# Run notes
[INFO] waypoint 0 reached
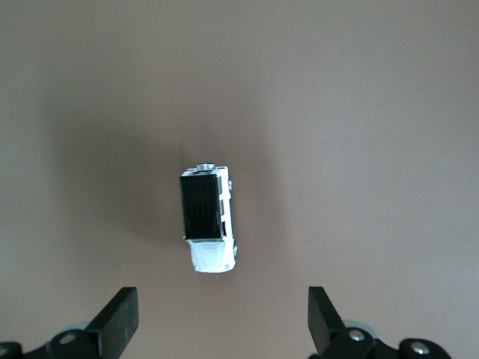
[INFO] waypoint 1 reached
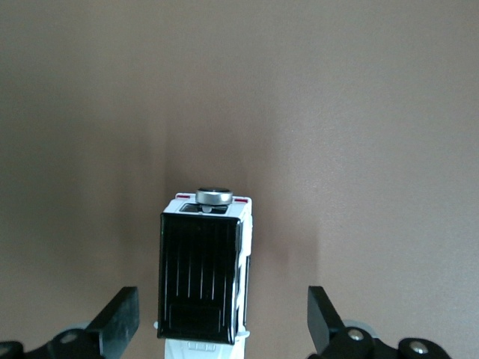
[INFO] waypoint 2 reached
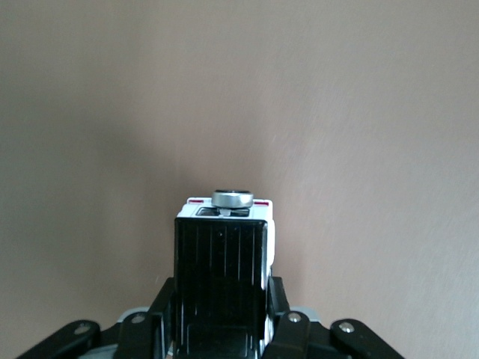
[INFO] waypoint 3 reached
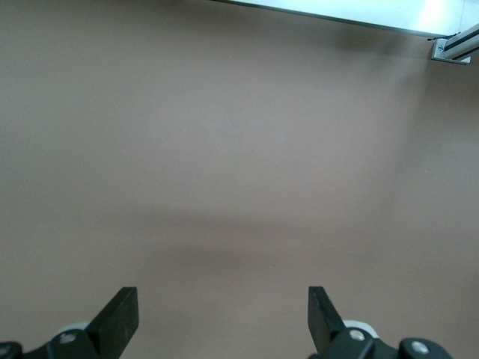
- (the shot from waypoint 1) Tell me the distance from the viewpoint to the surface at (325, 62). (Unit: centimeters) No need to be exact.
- 18 centimeters
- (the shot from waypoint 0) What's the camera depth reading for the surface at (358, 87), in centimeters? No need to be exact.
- 32 centimeters
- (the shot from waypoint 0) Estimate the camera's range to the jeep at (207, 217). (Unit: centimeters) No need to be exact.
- 31 centimeters
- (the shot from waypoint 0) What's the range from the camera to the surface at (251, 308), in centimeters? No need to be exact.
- 37 centimeters
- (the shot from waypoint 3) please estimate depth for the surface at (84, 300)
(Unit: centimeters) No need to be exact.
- 60 centimeters
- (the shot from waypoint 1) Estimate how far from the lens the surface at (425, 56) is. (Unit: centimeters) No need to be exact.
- 18 centimeters
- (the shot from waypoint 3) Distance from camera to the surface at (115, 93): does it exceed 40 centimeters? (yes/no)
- Yes
